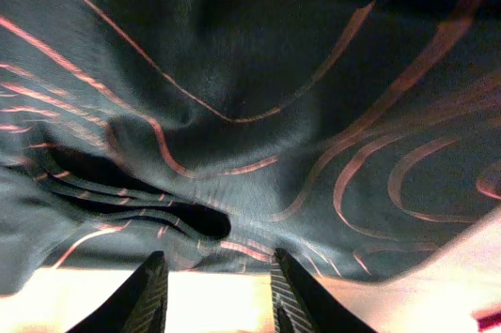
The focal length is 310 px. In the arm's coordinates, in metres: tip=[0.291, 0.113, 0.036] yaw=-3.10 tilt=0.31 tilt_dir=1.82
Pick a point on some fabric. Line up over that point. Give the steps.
Fabric: pixel (212, 129)
Where the gripper would land: (210, 168)
Gap right in the picture ≈ 0.002 m
Gap up in the picture ≈ 0.020 m
Picture right, in the arm's axes = (cos(yaw), sin(yaw)) = (cos(-3.10), sin(-3.10)) = (-0.999, -0.042)
Picture up, in the arm's axes = (-sin(yaw), cos(yaw)) = (0.042, -0.999)
Move = gap right × picture right + gap up × picture up = 0.002 × (-0.999, -0.042) + 0.020 × (0.042, -0.999) = (-0.001, -0.020) m
Goal = tip + move = (0.291, 0.113) + (-0.001, -0.020) = (0.290, 0.093) m
Length of the move = √((-0.001)² + (-0.020)²) = 0.02002 m
Already lined up (within 0.02 m)? 0.02002 ≥ 0.02, so no
